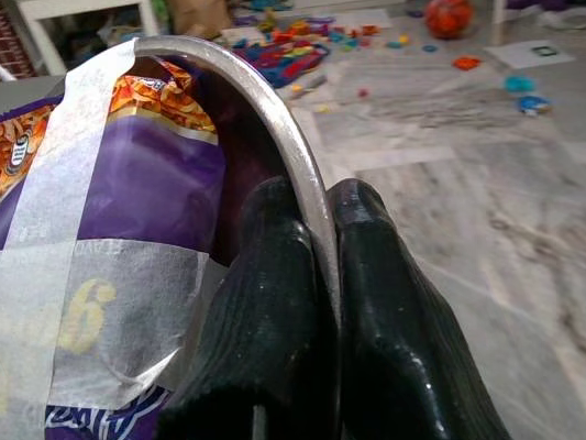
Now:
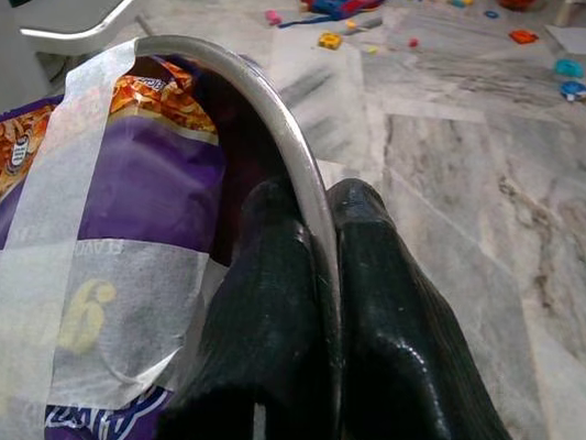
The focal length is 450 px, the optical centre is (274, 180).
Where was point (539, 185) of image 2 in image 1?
[530, 211]
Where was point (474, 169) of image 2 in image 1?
[459, 210]
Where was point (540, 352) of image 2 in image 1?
out of view
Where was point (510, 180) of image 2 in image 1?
[500, 213]
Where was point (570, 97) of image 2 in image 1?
[529, 112]
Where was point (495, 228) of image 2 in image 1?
[500, 270]
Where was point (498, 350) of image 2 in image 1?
[549, 420]
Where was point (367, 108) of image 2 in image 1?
[333, 169]
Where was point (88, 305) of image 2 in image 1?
moved
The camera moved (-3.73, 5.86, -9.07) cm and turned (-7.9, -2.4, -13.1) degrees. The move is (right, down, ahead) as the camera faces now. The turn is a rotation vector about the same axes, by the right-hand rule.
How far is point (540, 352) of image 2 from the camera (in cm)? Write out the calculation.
Match in image 1: out of view, so can't triangulate
Depth by eye ≈ 85.5 cm
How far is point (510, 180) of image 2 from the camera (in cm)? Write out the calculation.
Match in image 1: (500, 213)
Lens distortion: small
With the camera's turn undone = (500, 213) rotated by (7.9, 2.4, 13.1) degrees = (515, 205)
Parallax in y = 205 − 180 = 25 px
Pixels from centre = 205 − 180 = 25 px
Depth = (focal length × move down − pixels from centre × move ahead) ÷ parallax = (450 × 5.86 − 25 × (-9.07)) ÷ 25 = (2637 − (-226.75)) ÷ 25 = 2863.75 ÷ 25 = 114.5 cm
